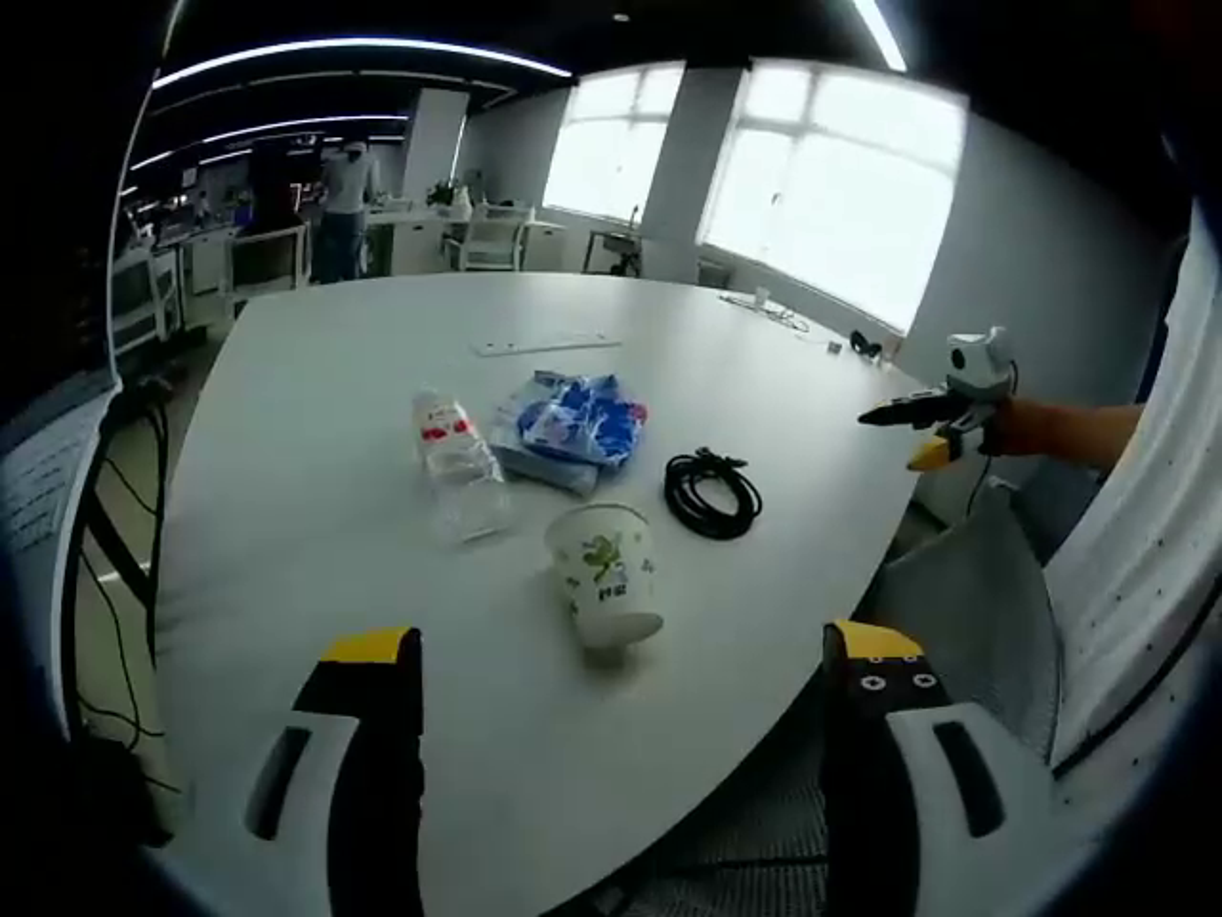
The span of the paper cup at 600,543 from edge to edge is 6.2 cm.
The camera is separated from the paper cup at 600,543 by 24.7 cm.
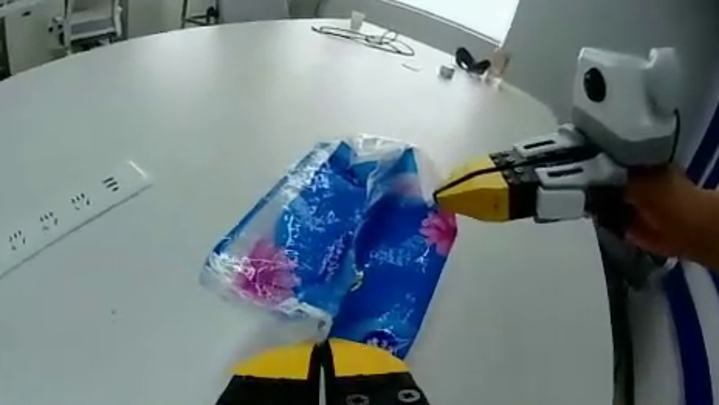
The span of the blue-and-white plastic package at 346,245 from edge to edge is 10.6 cm.
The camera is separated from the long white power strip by 24.4 cm.
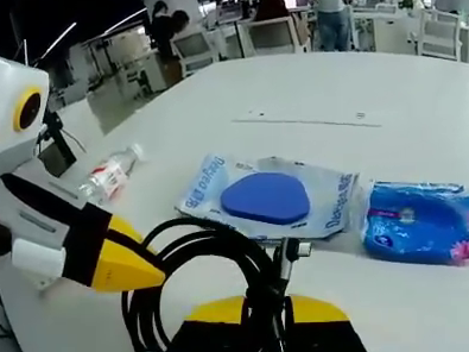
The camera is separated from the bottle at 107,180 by 36.8 cm.
